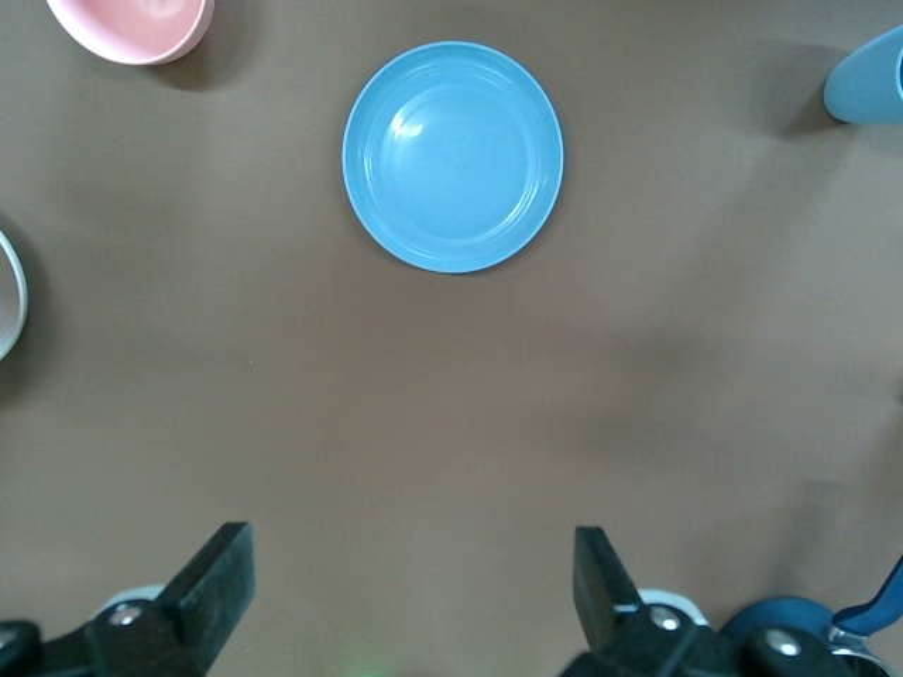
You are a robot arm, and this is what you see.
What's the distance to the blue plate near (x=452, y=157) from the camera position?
50.9 cm.
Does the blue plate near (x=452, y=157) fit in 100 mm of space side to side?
No.
